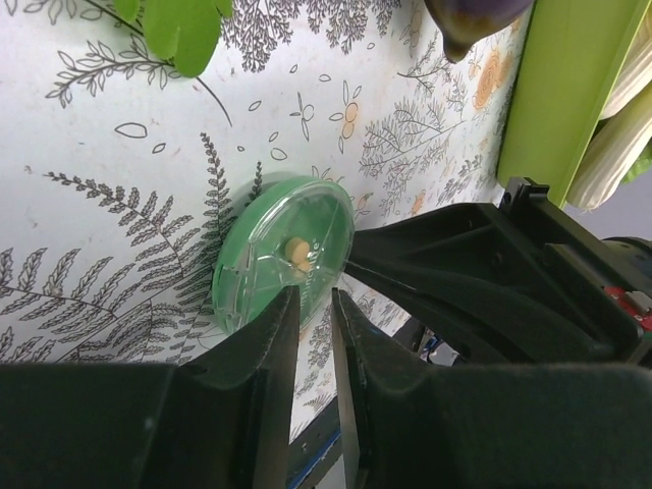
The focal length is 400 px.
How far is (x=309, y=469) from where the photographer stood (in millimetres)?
350

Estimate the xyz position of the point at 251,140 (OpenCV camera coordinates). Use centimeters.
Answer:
(-2.3, -3.7, 13.7)

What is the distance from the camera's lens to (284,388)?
0.095 m

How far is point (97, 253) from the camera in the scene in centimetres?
10.8

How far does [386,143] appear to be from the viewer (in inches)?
8.58

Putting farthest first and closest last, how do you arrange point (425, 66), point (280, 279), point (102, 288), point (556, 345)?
1. point (425, 66)
2. point (280, 279)
3. point (556, 345)
4. point (102, 288)

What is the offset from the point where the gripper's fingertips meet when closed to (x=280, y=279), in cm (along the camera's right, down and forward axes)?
(-1.4, -0.5, 1.8)

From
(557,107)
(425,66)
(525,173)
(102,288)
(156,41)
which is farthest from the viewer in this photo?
(525,173)

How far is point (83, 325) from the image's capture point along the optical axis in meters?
0.113

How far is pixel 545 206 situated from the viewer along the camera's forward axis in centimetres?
18.3

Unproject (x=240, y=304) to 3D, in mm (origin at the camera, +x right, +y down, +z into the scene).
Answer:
(-28, 20, 145)

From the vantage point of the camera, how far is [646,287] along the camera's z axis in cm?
13.7

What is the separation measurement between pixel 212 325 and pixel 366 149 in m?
0.113

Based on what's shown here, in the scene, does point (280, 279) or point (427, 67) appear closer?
point (280, 279)

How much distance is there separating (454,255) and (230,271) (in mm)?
110

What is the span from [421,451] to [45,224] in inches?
3.84

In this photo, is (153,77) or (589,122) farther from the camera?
(589,122)

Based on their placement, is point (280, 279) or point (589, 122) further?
point (589, 122)

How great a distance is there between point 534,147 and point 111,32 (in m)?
0.415

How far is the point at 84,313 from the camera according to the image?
0.112m

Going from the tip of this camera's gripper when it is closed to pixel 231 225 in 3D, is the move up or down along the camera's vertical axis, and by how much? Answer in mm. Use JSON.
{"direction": "up", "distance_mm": 26}

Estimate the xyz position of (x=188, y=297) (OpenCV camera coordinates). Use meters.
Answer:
(-0.046, 0.018, 0.143)

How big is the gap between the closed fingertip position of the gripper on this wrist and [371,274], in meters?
0.050

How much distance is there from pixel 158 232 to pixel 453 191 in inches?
11.80

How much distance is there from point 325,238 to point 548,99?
306mm

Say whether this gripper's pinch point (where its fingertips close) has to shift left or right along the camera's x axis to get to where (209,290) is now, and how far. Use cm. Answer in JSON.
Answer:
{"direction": "left", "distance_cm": 3.9}

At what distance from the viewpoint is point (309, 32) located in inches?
5.43
